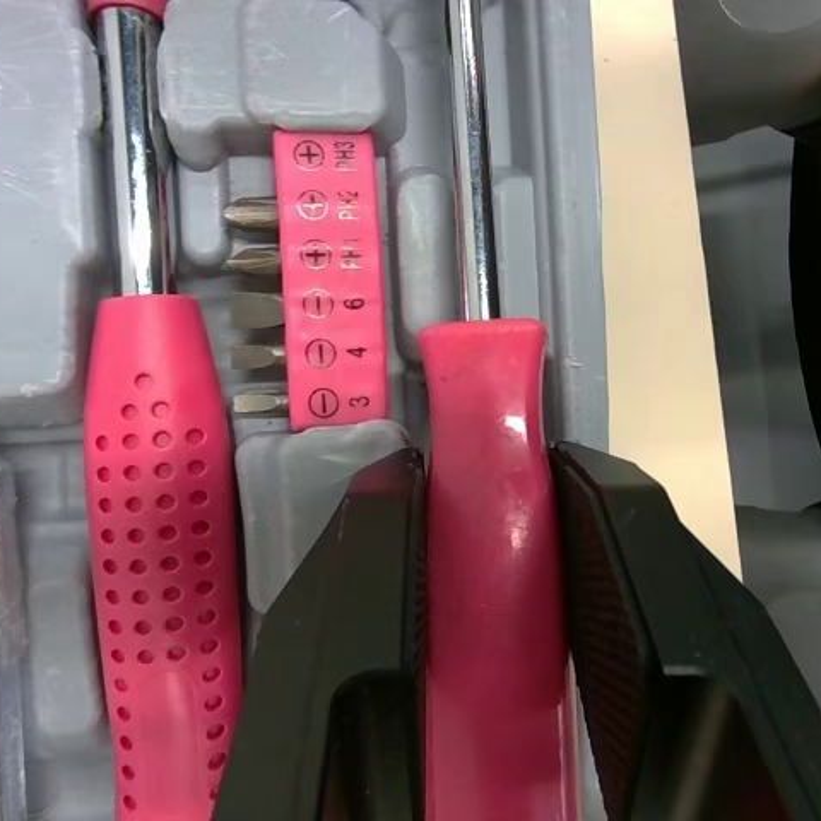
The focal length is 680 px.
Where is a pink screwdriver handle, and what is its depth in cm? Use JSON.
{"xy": [159, 479], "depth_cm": 10.5}
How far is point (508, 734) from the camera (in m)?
0.084
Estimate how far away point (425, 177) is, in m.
0.113
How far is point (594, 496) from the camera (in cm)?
7.7
